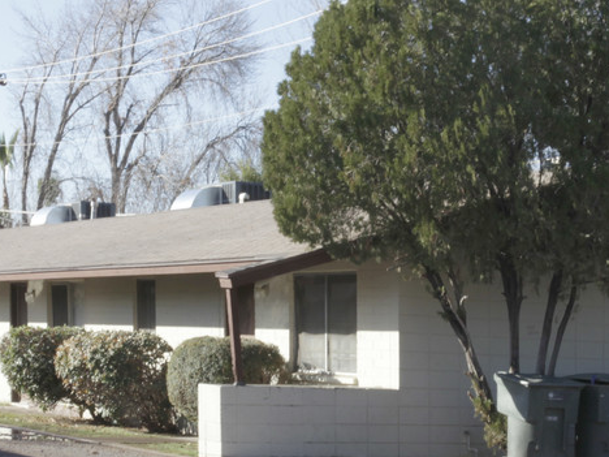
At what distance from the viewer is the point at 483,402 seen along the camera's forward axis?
51.7 ft

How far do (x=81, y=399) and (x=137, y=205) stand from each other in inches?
1078

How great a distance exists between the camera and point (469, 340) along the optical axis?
16058mm

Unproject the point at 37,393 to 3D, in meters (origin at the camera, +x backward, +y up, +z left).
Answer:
(-21.19, -2.54, 4.09)

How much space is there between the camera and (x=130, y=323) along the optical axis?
71.0ft

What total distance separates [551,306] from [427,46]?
3.27 m

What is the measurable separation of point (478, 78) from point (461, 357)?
3.88 meters

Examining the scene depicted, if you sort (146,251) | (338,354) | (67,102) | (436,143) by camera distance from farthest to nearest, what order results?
(67,102) > (146,251) > (338,354) > (436,143)

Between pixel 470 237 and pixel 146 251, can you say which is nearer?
pixel 470 237

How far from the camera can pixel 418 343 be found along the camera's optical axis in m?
16.6

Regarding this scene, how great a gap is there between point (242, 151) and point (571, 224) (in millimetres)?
31349

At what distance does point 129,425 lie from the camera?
20.4m

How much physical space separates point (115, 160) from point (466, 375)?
31.2 meters

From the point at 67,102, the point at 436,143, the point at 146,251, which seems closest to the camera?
the point at 436,143

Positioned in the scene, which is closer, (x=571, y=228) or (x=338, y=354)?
(x=571, y=228)

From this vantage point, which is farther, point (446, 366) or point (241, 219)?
point (241, 219)

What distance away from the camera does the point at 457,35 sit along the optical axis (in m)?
14.7

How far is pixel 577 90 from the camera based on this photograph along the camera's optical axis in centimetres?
1484

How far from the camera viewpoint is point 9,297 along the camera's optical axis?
80.7 feet

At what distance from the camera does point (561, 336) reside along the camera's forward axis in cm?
1586

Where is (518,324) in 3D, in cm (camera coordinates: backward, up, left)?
(-1601, -113, -251)

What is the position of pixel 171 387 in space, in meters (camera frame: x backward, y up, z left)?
(-18.60, -2.14, 1.80)

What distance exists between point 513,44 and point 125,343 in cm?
780
